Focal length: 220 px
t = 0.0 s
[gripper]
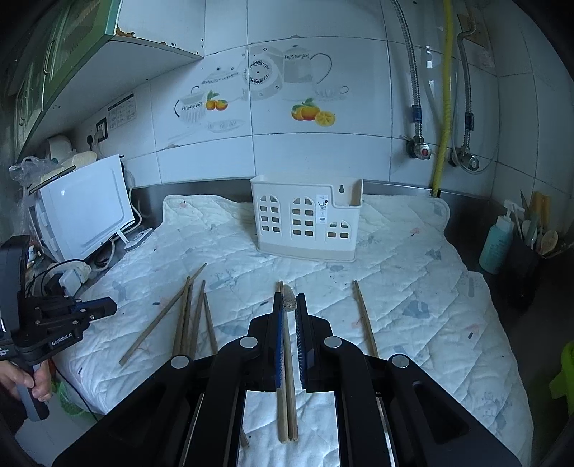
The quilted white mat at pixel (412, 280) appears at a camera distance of 32.7cm.
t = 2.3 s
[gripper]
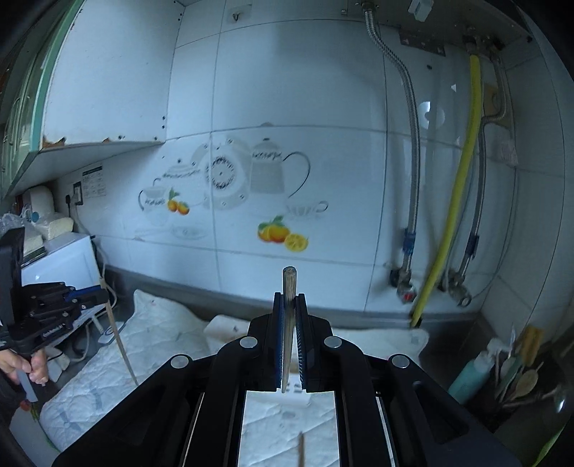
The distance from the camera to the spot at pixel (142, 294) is 52.5cm.
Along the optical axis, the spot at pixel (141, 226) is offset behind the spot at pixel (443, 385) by 17.3cm.
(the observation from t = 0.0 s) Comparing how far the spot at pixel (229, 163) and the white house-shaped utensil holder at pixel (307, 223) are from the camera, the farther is the spot at pixel (229, 163).
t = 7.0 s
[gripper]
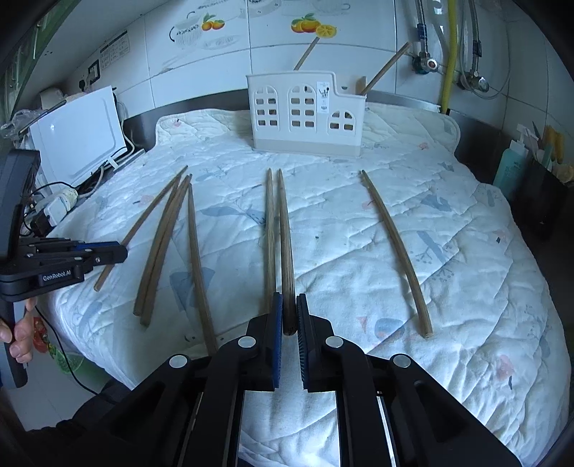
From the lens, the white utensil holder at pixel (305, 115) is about 30.0cm away.
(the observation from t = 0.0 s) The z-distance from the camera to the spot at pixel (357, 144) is 44.8cm.
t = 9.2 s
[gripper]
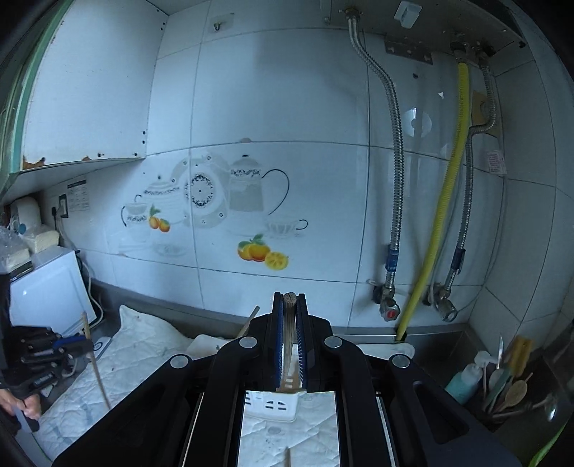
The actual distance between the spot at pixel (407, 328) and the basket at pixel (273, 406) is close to 32.1cm.
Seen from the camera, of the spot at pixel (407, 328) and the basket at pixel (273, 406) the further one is the spot at pixel (407, 328).
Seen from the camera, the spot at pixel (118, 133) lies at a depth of 29.1cm.
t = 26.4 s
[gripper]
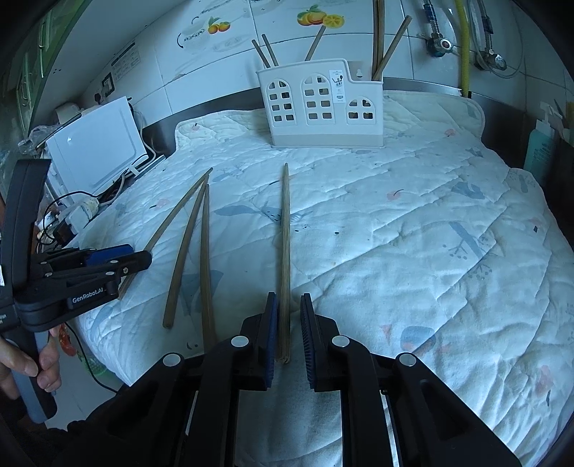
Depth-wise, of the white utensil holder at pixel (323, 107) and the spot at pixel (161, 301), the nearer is the spot at pixel (161, 301).
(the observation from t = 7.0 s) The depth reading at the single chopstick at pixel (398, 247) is 17.0cm.
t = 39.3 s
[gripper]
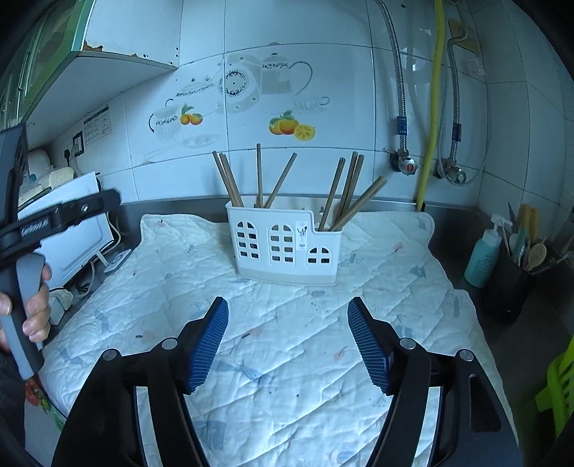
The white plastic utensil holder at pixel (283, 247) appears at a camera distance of 36.3cm.
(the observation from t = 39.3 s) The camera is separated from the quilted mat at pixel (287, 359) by 26.0cm.
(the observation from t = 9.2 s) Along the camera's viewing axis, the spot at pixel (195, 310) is 47.4cm out.
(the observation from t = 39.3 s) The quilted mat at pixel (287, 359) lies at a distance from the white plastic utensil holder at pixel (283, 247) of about 17.7cm.
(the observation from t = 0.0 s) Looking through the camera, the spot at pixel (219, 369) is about 6.1cm away.
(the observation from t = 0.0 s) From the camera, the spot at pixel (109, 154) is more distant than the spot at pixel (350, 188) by 20.6cm.
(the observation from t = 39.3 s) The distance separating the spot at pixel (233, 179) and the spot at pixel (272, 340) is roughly 28.0cm.
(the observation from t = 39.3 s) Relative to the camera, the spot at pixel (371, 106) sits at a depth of 37.7cm.
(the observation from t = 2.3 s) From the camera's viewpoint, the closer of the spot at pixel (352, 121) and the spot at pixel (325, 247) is the spot at pixel (352, 121).
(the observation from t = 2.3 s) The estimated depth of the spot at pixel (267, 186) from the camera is 39.5cm.
